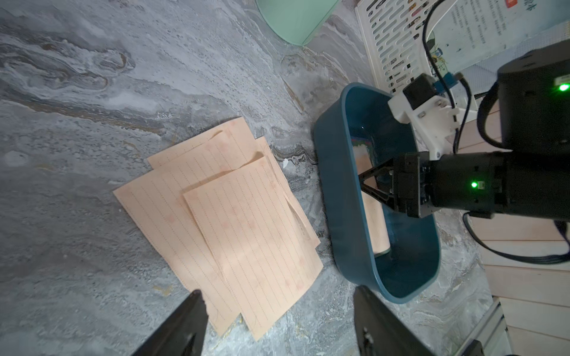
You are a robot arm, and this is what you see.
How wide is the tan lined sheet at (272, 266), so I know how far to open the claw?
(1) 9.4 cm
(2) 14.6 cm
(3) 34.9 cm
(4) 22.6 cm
1

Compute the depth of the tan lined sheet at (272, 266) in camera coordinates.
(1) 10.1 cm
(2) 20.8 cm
2

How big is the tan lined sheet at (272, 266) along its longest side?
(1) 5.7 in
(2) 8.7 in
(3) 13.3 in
1

